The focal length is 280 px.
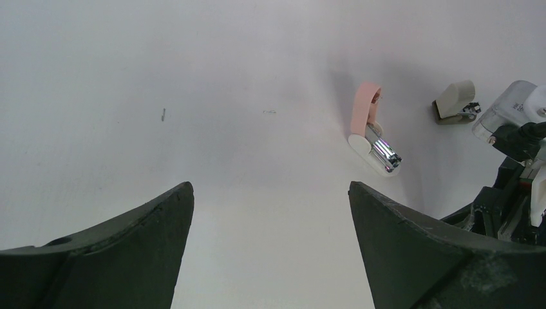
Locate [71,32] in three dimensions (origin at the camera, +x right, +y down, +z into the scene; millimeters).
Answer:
(-186, -113, 250)

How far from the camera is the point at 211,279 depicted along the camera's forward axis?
0.750ft

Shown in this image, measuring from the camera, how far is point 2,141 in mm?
216

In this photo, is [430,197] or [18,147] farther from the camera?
[430,197]

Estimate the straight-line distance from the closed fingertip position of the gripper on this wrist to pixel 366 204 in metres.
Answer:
0.050

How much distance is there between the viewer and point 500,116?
0.516ft

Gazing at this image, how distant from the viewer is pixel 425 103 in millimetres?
336

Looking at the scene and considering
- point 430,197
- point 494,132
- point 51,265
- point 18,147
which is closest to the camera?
point 51,265

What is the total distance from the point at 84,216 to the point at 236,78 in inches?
7.10

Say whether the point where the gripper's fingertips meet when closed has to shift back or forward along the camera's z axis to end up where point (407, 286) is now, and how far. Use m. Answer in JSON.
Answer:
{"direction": "back", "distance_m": 0.063}

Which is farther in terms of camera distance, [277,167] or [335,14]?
[335,14]

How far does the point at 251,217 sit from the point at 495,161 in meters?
0.314

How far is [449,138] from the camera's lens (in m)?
0.332

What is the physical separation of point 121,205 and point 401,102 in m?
0.311

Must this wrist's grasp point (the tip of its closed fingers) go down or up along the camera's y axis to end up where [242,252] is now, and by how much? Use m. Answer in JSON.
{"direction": "down", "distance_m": 0.065}

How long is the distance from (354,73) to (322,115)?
0.236 feet

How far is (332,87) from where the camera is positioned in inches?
12.12

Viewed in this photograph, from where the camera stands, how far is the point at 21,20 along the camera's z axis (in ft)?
0.795

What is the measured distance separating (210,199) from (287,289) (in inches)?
4.08

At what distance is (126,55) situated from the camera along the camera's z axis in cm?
25.8

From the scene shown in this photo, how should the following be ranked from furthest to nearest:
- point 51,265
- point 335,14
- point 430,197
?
1. point 335,14
2. point 430,197
3. point 51,265

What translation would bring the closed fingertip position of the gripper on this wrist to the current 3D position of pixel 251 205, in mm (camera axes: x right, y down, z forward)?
(-20, 26, 103)

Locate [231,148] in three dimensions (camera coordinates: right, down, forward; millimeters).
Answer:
(-41, -8, 261)

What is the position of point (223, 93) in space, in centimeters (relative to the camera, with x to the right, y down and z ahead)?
(-5.1, -6.2, 27.3)

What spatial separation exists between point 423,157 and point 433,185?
0.107 feet

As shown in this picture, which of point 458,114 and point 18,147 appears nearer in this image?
point 18,147

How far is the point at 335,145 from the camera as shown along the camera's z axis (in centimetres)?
29.1
